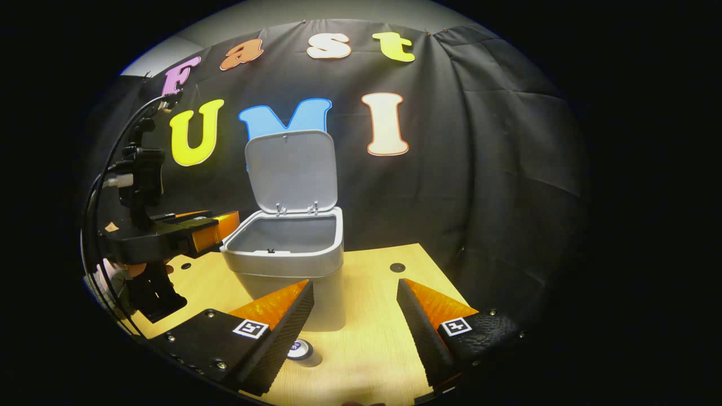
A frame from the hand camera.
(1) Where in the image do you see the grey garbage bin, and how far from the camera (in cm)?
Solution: x=293, y=270, 23 cm
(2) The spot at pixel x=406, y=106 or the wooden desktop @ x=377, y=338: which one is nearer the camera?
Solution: The wooden desktop @ x=377, y=338.
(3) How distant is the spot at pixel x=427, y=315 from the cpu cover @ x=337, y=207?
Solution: Cpu cover not visible.
